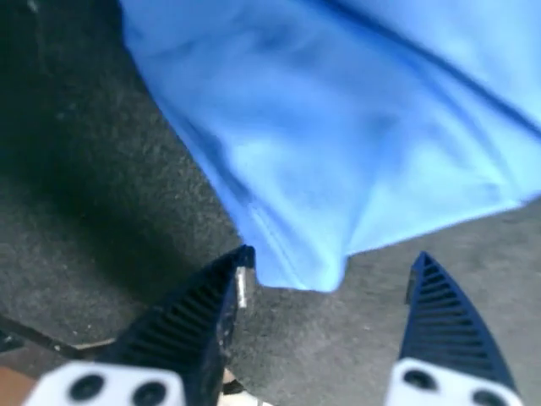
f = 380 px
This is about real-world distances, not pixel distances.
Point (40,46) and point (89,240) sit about 8.2 cm from each other.
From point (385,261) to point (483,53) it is 8.7 cm.
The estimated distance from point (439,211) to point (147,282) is 13.3 cm.
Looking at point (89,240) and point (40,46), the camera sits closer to point (40,46).
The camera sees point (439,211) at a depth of 15.1 cm.
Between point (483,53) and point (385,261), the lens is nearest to point (483,53).
